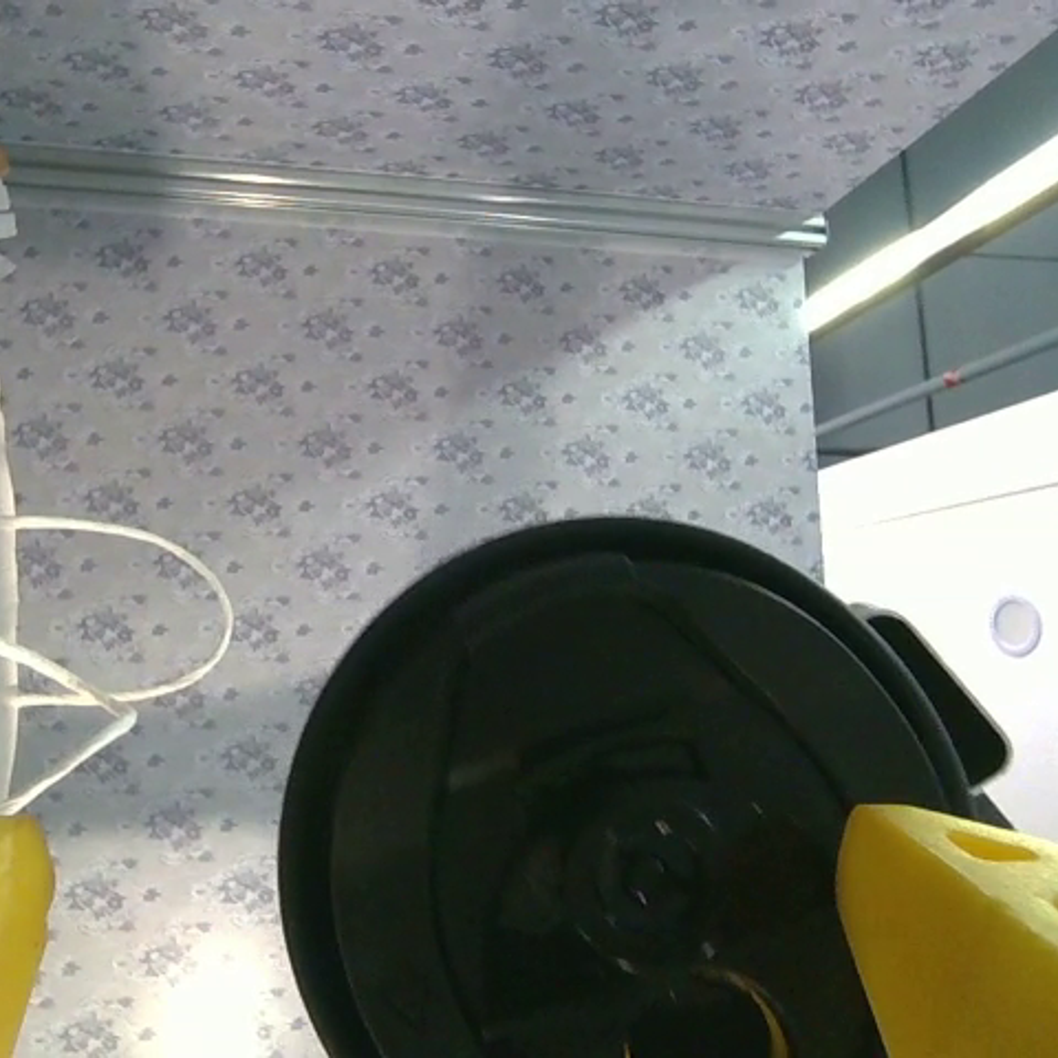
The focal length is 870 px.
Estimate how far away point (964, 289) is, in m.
2.708
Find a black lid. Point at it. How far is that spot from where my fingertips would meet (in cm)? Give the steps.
Where the fingertips would meet: at (437, 855), depth ≈ 9.3 cm
Black lid: at (583, 765), depth ≈ 10.0 cm
Ahead = object depth − fingertip depth = 10.0 − 9.3 = 0.7 cm
Right of the fingertips ≈ 1.7 cm
Down from the fingertips ≈ -0.8 cm
Distance = √(ahead² + right² + down²) = √(0.7² + 1.7² + (-0.8)²) = 2.0 cm
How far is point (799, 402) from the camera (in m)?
0.915
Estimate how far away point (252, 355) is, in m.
0.826
